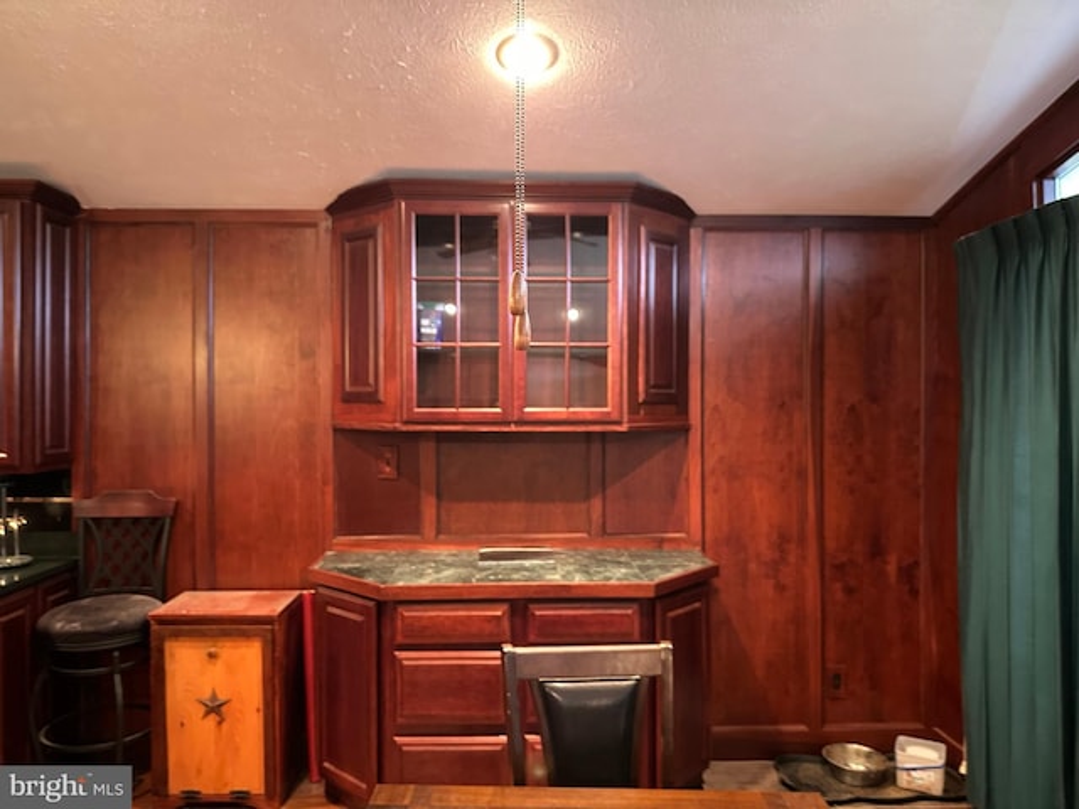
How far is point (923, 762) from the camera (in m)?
2.46
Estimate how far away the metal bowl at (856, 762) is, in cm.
254.1
